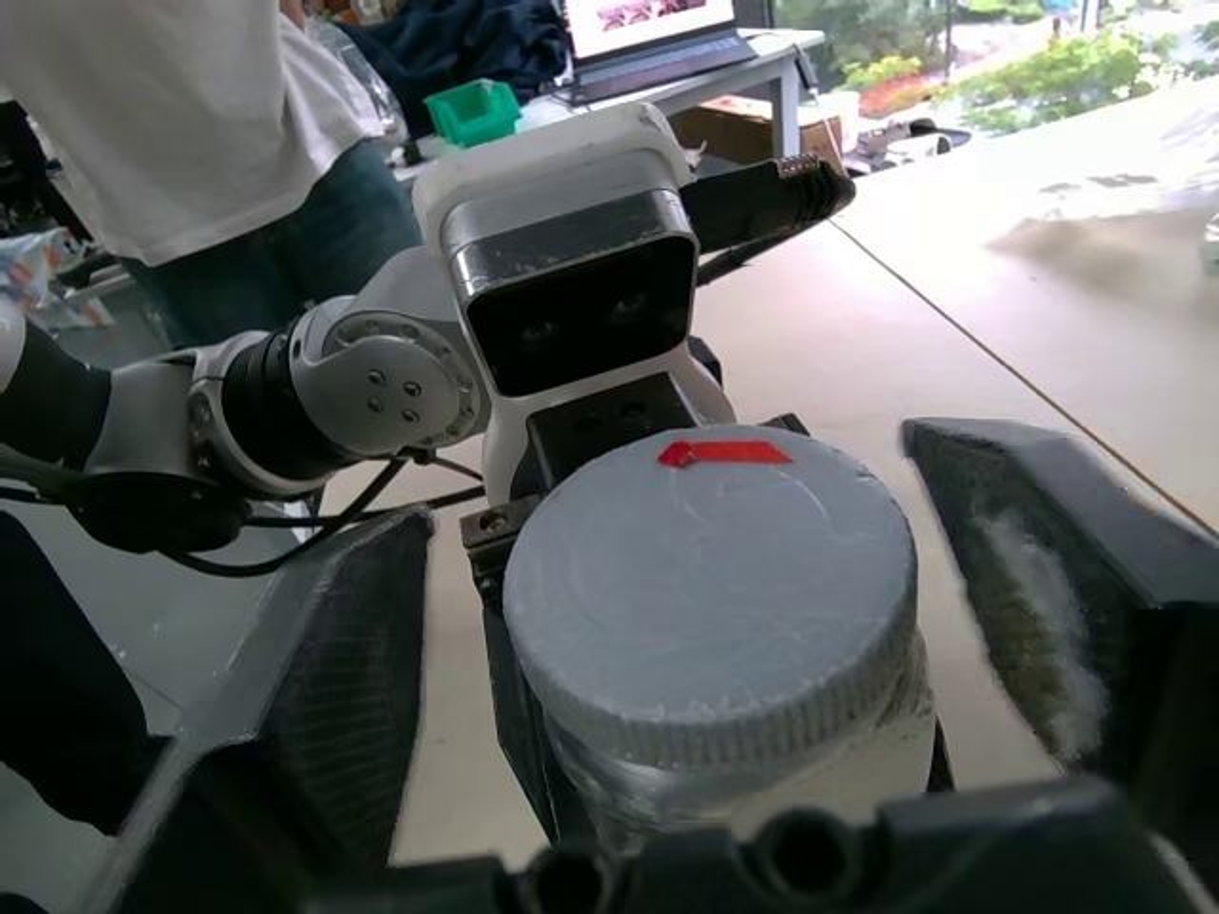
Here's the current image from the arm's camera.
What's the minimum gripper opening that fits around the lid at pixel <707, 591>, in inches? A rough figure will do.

2 in

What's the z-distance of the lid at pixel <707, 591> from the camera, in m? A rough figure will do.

0.08 m

